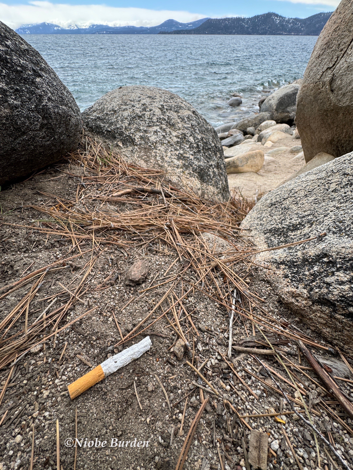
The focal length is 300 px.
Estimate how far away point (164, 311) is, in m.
0.207
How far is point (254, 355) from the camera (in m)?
0.190
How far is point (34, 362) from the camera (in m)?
0.176
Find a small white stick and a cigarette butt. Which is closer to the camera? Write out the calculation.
Small white stick: at (231, 327), depth ≈ 20.0 cm
Cigarette butt: at (108, 367), depth ≈ 17.6 cm
Depths: 17.6 < 20.0
Closer: cigarette butt
